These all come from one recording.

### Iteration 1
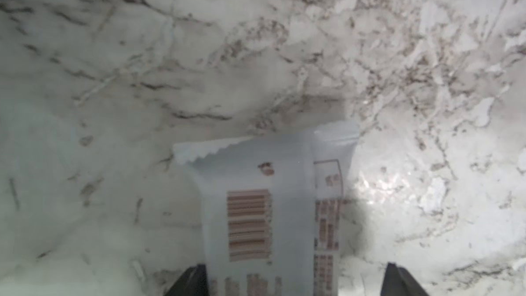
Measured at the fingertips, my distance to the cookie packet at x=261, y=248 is 2.3 cm.

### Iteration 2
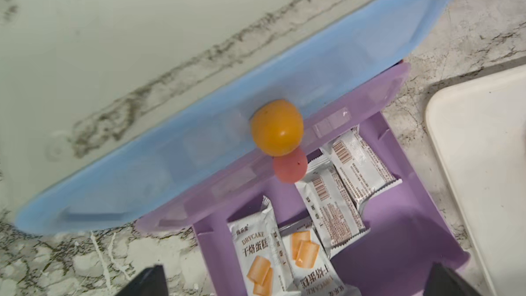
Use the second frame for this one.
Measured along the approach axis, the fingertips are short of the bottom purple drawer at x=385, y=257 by 13.1 cm.
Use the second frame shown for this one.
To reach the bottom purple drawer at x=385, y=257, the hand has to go right.
